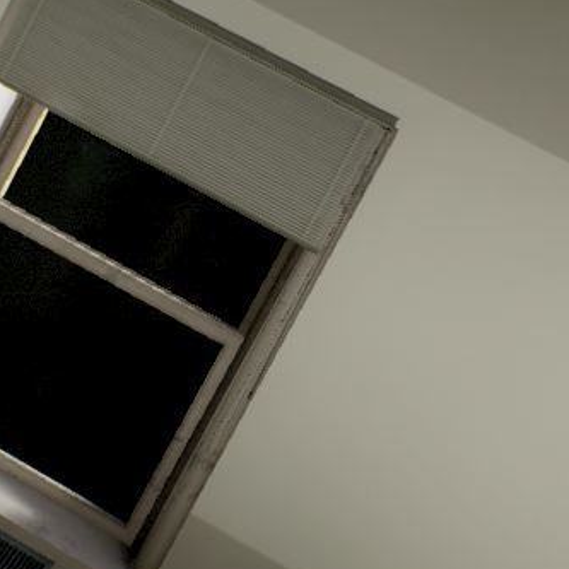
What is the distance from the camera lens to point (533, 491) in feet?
5.82

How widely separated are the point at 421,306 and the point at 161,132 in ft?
3.37

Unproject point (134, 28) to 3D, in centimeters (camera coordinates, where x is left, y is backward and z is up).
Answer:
(50, -181, 84)

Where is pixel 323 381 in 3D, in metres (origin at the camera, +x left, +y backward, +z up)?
(-0.13, -1.80, -0.32)

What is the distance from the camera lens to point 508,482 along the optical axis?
1.78 meters

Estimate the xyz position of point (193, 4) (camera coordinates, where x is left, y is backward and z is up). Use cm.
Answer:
(31, -185, 94)

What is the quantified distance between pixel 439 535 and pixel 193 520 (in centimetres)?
81

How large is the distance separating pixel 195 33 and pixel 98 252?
2.73 ft

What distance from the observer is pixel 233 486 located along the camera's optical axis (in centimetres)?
181

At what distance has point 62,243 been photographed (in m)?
1.95

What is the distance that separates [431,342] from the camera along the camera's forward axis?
1794mm

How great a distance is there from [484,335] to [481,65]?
88 cm

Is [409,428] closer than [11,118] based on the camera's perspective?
Yes

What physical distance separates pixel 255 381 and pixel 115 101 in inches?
40.7

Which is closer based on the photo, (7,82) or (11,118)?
(7,82)

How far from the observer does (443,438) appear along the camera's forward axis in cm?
179

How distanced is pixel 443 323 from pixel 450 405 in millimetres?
268

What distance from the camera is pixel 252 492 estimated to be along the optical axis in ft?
5.91

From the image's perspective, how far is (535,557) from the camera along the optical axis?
1.77 m

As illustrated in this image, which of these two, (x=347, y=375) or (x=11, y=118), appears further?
(x=11, y=118)

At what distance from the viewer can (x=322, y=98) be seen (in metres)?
1.78
